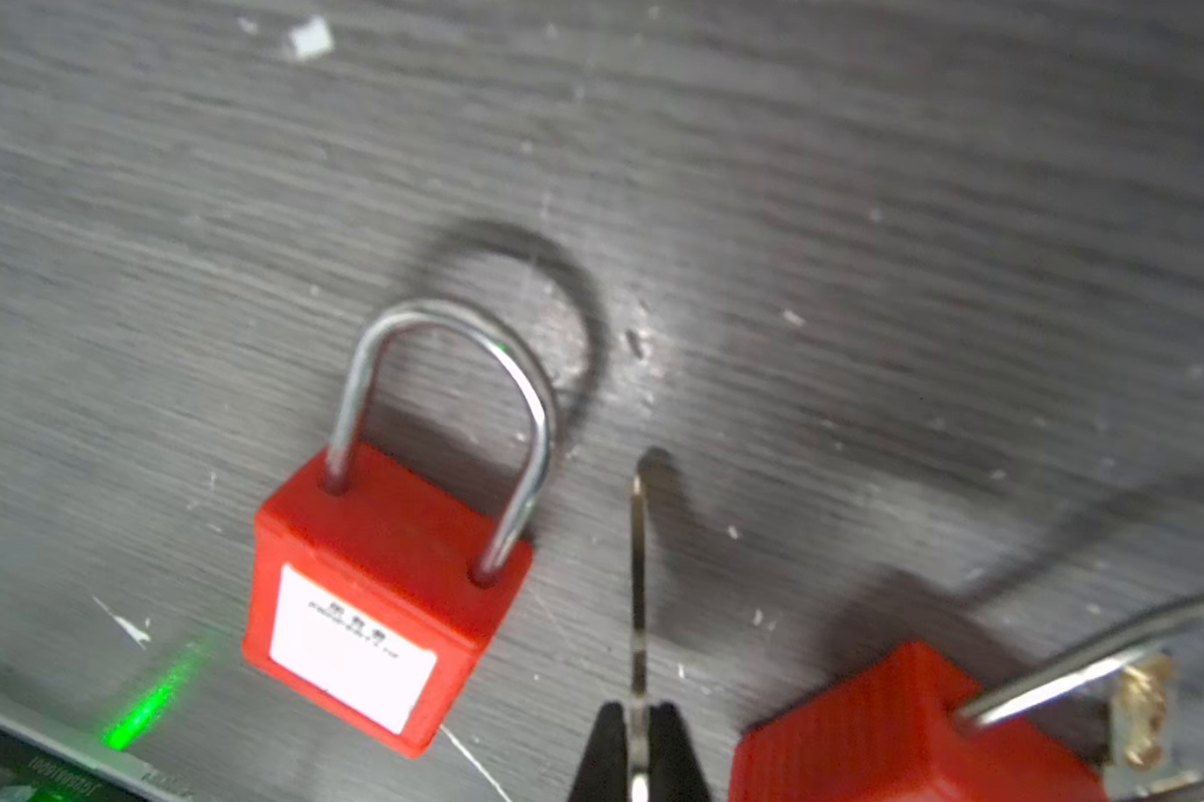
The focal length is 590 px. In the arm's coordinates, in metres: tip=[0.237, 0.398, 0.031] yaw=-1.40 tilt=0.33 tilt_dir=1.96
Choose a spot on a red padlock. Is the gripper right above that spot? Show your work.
Red padlock: at (385, 574)
Going straight down, the gripper lands at: (662, 648)
Error right in the image ≈ -0.037 m
Error up in the image ≈ 0.026 m
Image right, in the arm's axes = (cos(yaw), sin(yaw)) = (cos(-1.40), sin(-1.40)) = (0.170, -0.985)
Image up, in the arm's axes = (-sin(yaw), cos(yaw)) = (0.985, 0.170)
Move = error right * image right + error up * image up = -0.037 * (0.170, -0.985) + 0.026 * (0.985, 0.170) = (0.019, 0.041) m
Target = tip + move = (0.237, 0.398) + (0.019, 0.041) = (0.256, 0.439) m
Distance to move = sqrt(0.019^2 + 0.041^2) = 0.045 m
Lined up (within 0.02 m)? 0.045 >= 0.02, so no
